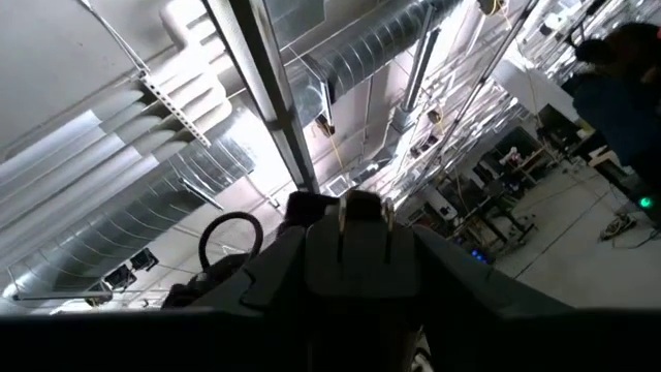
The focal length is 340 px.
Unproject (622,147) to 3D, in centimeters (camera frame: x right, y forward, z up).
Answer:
(214.3, 242.4, 26.2)

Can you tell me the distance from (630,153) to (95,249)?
3.88 m

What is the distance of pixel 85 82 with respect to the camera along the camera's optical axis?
5.920ft

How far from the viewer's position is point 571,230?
429.3cm

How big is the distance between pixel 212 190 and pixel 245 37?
5.499 ft

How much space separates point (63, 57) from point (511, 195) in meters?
5.72

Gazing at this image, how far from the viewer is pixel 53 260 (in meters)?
2.21

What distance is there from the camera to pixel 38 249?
2.12 metres

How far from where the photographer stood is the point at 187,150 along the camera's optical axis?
2317mm

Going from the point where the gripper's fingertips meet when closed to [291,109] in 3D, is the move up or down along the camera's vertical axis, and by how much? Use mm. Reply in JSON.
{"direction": "up", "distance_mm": 443}

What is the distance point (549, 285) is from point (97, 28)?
4338 mm

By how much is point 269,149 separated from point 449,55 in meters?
2.72

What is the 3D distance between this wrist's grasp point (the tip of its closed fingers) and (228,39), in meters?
1.34

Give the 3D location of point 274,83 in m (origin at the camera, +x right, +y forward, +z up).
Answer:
(-0.263, 1.610, 0.481)

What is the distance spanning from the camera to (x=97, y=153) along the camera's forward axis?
1.70 m

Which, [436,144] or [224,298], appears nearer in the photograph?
[224,298]

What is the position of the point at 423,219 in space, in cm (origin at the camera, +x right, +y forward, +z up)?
(159.5, 562.3, -61.0)

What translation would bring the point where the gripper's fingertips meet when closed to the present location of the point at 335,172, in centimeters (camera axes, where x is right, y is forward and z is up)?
(8.5, 505.0, 19.0)

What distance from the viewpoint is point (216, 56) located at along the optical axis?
6.248 ft

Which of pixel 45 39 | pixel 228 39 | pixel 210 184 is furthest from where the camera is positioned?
pixel 210 184

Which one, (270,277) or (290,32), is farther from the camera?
(290,32)

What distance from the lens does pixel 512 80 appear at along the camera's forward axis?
13.771ft

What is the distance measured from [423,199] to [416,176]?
17.02 inches

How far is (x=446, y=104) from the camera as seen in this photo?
16.455ft

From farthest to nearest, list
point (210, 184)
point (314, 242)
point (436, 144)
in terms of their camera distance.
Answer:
point (436, 144) > point (210, 184) > point (314, 242)

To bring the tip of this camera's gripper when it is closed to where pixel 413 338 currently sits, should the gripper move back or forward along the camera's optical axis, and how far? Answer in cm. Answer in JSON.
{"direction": "back", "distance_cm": 1.9}

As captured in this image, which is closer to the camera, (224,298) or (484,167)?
(224,298)
